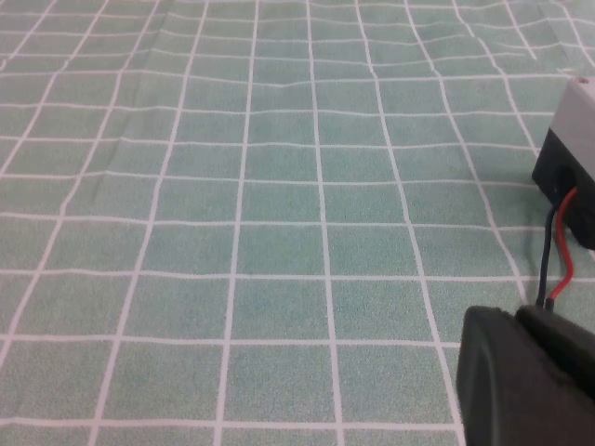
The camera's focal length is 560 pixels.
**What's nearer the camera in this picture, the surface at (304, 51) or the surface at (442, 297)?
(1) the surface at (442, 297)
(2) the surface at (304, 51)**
(1) the surface at (442, 297)

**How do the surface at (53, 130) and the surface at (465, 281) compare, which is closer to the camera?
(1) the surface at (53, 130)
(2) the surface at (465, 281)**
(2) the surface at (465, 281)

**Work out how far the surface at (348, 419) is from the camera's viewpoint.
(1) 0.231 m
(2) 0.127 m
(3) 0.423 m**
(1) 0.231 m

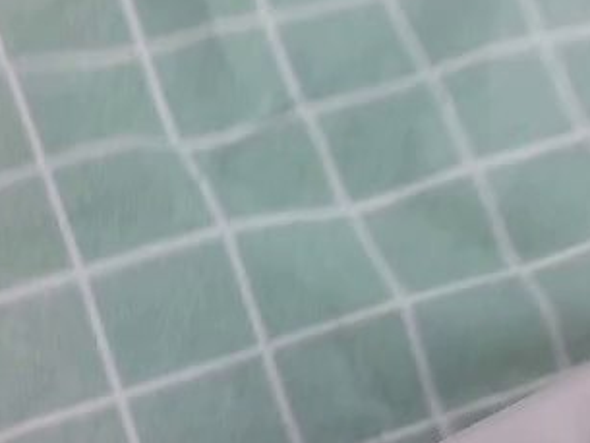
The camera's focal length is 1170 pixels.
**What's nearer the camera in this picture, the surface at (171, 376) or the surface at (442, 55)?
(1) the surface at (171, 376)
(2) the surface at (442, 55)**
(1) the surface at (171, 376)

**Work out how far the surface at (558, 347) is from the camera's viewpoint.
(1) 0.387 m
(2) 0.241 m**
(1) 0.387 m

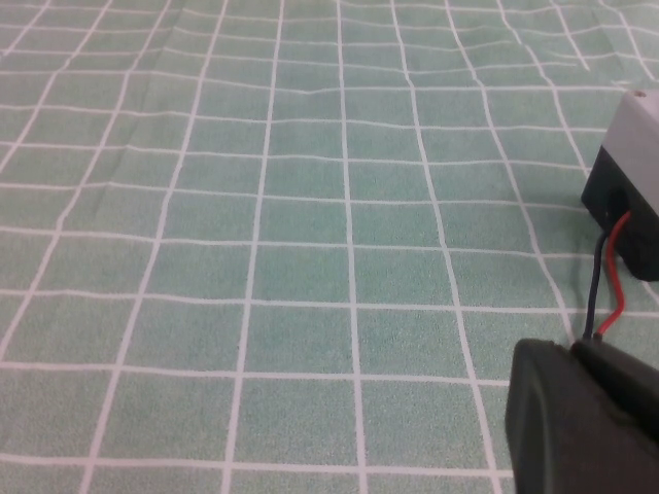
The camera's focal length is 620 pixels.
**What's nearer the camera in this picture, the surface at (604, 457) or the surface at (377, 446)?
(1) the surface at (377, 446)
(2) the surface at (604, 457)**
(2) the surface at (604, 457)

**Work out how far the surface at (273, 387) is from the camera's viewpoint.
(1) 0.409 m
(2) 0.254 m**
(2) 0.254 m

